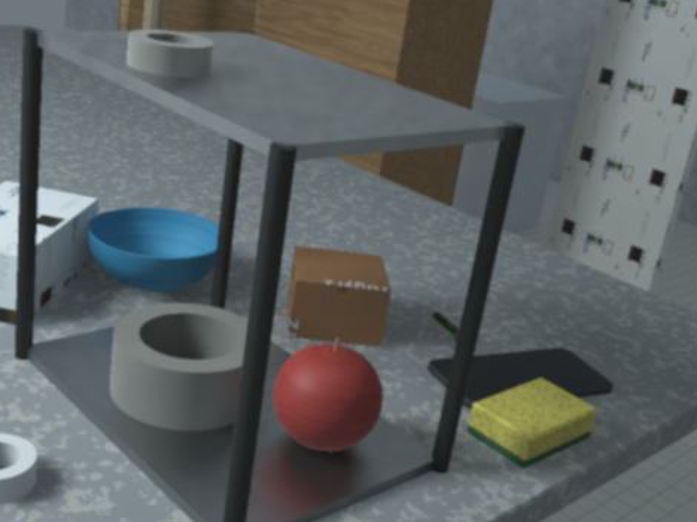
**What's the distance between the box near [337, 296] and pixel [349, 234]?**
11.7 inches

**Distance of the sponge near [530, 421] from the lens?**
29.2 inches

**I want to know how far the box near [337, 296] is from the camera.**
33.8 inches

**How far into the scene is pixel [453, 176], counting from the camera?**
78.5 inches

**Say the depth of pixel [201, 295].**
36.5 inches

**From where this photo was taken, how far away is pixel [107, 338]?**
31.4 inches

